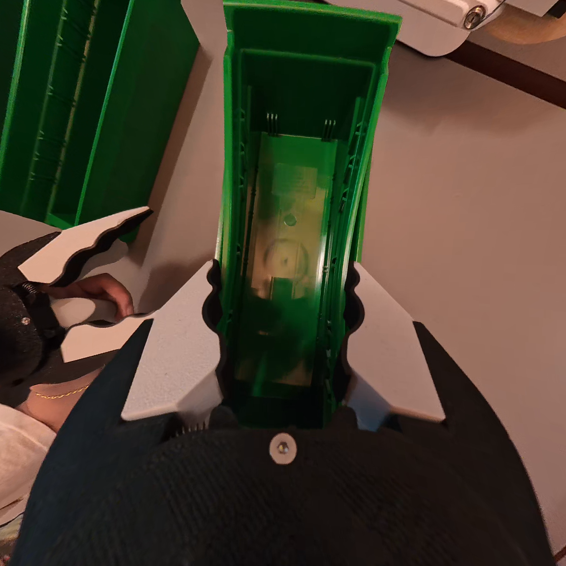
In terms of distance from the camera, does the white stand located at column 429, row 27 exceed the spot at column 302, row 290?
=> yes
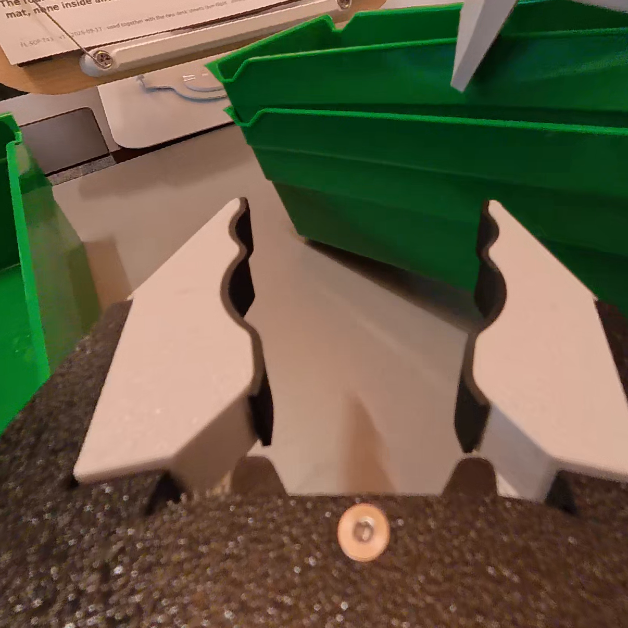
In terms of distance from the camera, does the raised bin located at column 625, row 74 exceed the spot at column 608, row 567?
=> yes
